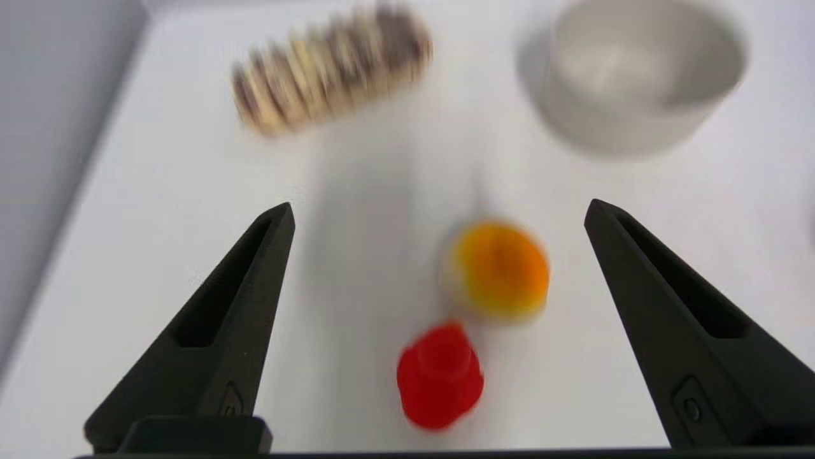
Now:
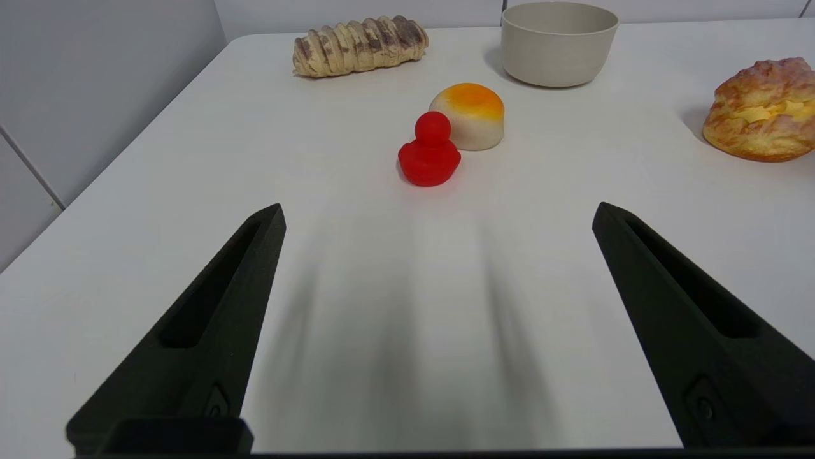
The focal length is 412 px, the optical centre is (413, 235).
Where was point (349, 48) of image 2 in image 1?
[312, 89]
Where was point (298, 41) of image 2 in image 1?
[238, 82]
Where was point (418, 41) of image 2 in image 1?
[415, 54]
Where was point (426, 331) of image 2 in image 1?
out of view
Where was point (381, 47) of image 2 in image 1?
[360, 78]
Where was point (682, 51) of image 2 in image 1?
out of view
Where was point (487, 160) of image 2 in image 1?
[519, 345]
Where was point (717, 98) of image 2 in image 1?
out of view
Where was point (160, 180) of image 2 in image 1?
[83, 390]
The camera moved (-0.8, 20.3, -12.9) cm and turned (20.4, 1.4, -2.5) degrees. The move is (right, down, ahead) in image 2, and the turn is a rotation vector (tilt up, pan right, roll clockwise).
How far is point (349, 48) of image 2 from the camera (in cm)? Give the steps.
In image 1: (312, 89)
Lens distortion: small
With the camera's turn undone = (312, 89) rotated by (-20.4, -1.4, 2.5) degrees = (311, 237)
Parallax in y = 237 - 48 = 189 px
Pixels from centre = 237 - 235 = 2 px
Depth = (focal length · move down - pixels from centre · move ahead) / parallax = (412 · 20.3 - 2 · (-12.9)) / 189 = (8363.6 - (-25.8)) / 189 = 8389.4 / 189 = 44.4 cm
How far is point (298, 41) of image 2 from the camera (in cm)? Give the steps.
In image 1: (238, 82)
Lens distortion: small
With the camera's turn undone = (238, 82) rotated by (-20.4, -1.4, 2.5) degrees = (241, 227)
Parallax in y = 227 - 41 = 186 px
Pixels from centre = 227 - 235 = -8 px
Depth = (focal length · move down - pixels from centre · move ahead) / parallax = (412 · 20.3 - (-8) · (-12.9)) / 186 = (8363.6 - 103.2) / 186 = 8260.4 / 186 = 44.4 cm
